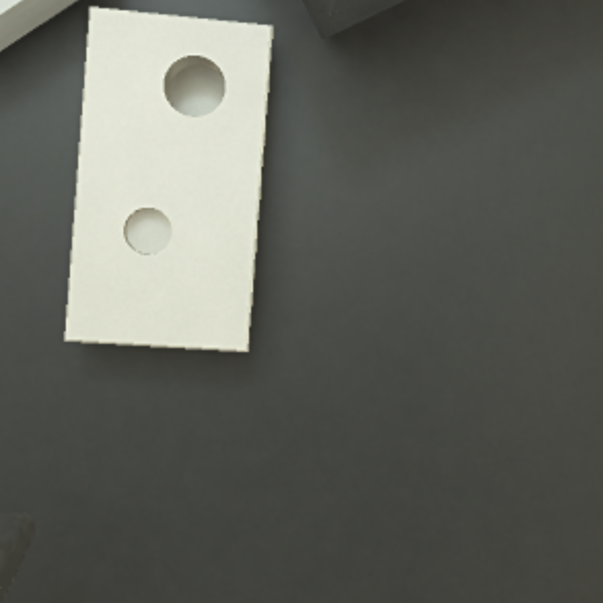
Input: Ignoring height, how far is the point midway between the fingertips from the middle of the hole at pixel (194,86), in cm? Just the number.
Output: 8.2
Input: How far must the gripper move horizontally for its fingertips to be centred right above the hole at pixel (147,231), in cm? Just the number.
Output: 6.0
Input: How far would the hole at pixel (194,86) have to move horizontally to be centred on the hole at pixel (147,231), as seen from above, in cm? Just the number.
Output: 3.0
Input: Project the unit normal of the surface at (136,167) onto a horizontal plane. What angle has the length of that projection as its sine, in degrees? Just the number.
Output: 0
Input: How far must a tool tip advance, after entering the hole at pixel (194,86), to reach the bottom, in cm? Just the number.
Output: 1.0
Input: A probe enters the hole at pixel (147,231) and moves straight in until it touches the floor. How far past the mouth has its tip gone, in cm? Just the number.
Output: 0.3
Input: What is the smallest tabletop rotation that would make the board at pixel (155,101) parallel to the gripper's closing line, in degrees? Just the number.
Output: 85
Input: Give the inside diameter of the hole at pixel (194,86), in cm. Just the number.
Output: 1.2
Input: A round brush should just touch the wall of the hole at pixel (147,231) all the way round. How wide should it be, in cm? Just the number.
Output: 0.9
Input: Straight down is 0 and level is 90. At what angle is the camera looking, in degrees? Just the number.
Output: 7
